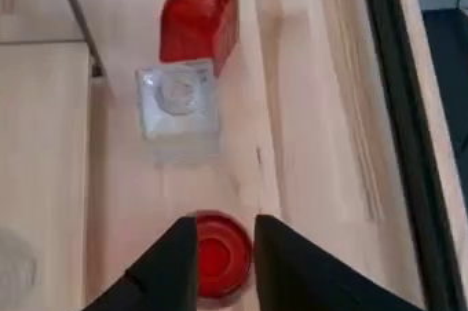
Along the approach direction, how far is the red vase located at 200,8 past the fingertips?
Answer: 8.6 in
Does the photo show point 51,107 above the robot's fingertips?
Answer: yes
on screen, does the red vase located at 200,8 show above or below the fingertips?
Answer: above
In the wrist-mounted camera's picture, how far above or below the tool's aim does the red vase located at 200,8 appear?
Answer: up: 1.7 in
